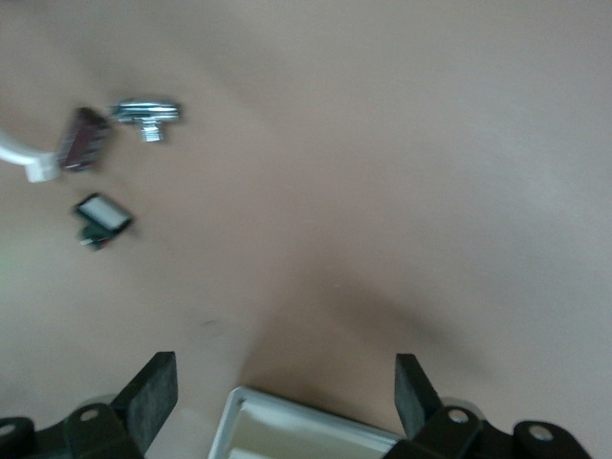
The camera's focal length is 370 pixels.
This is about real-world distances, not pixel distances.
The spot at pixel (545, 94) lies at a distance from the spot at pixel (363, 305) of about 27.0 cm.
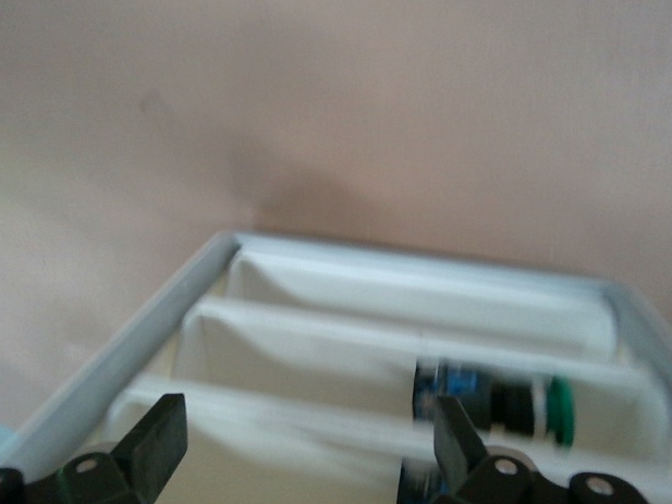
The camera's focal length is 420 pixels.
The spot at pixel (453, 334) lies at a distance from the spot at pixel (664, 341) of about 11.9 cm.
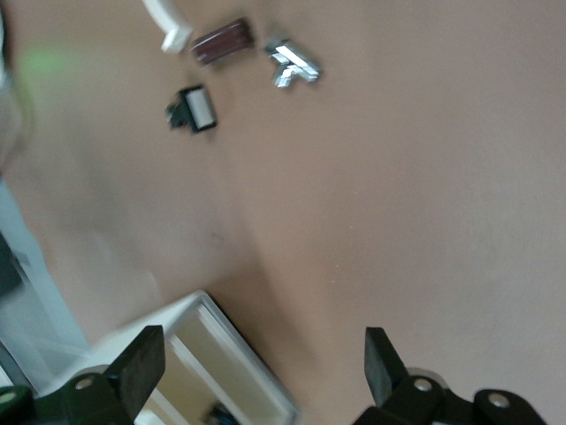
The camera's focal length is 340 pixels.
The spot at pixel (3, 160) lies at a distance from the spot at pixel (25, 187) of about 6.0 cm.
